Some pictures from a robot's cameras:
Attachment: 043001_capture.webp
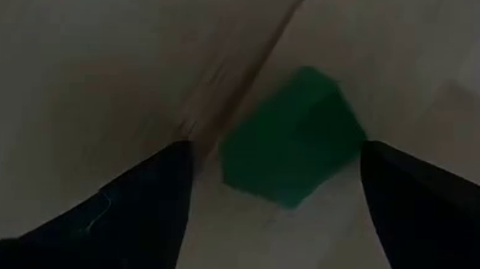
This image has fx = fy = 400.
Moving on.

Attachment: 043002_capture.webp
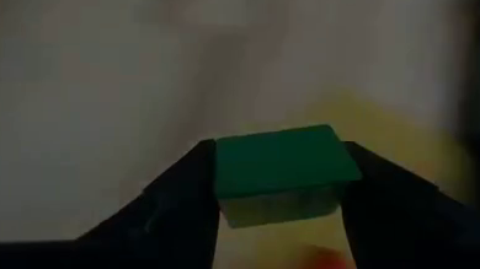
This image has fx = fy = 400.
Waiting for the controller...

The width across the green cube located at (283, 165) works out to twenty-two millimetres.
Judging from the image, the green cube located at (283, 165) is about thirty-two millimetres long.
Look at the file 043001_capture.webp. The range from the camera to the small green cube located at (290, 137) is one hundred six millimetres.
